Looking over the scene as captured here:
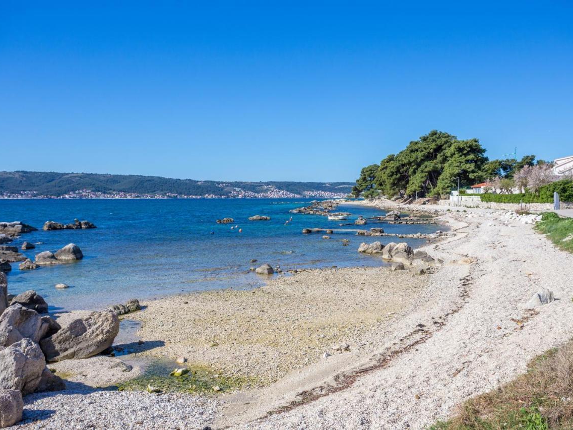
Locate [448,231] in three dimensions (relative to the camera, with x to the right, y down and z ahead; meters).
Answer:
(18.30, 1.84, 46.49)

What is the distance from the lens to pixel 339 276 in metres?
23.2

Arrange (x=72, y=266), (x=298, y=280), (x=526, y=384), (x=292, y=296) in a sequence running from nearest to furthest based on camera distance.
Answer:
(x=526, y=384) < (x=292, y=296) < (x=298, y=280) < (x=72, y=266)

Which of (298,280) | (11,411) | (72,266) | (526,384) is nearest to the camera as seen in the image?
(526,384)

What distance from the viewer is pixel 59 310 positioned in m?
17.9

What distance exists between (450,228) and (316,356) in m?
43.5

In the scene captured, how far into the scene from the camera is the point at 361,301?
56.2 feet

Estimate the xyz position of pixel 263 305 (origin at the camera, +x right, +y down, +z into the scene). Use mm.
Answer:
(-928, 3724, 17194)

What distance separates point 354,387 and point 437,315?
638cm

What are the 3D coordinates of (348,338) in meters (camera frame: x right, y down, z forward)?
(1.90, 3.76, 12.60)

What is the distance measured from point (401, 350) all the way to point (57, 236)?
2163 inches

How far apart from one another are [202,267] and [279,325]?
48.2 ft

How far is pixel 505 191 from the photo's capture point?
77.8 metres

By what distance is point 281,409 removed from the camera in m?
8.17

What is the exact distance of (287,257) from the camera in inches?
1249

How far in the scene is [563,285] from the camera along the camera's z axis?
44.8ft

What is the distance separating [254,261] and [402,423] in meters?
23.5

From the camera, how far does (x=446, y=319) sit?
1327 cm

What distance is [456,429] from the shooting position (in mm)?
5583

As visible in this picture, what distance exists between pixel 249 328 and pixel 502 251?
1838 cm

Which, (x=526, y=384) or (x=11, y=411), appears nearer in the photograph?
(x=526, y=384)

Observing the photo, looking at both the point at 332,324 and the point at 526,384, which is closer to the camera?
the point at 526,384

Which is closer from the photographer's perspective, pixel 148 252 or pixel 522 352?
pixel 522 352
